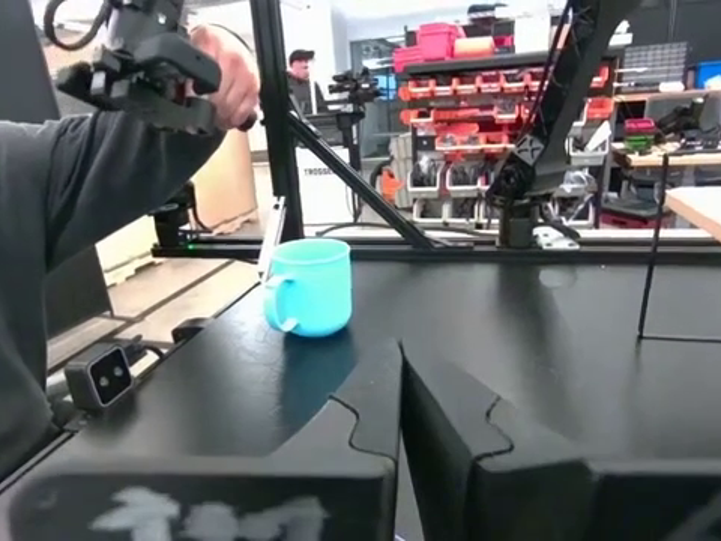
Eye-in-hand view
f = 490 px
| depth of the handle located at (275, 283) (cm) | 50 |
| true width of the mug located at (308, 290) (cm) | 9 |
